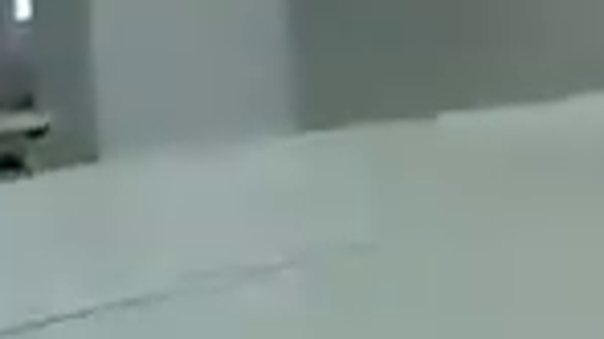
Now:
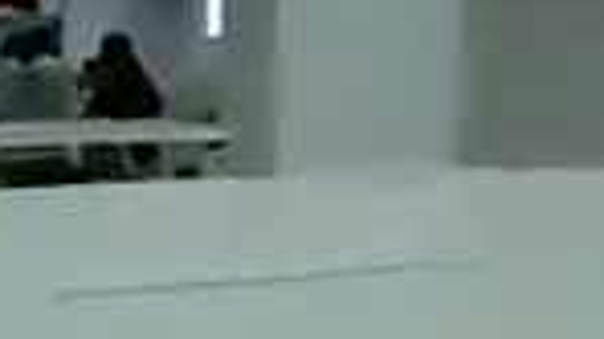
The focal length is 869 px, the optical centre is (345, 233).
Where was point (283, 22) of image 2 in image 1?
out of view
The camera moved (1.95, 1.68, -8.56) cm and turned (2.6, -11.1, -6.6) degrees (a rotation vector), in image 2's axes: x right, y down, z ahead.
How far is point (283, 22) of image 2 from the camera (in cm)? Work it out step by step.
In image 1: out of view, so can't triangulate
Depth by eye ≈ 277.4 cm
